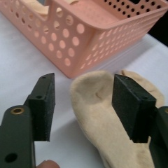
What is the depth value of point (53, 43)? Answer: 18.2 cm
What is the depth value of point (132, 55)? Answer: 30.7 cm
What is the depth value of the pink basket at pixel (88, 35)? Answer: 14.6 cm
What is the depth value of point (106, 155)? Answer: 12.6 cm
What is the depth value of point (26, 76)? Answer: 17.0 cm
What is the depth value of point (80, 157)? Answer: 13.7 cm
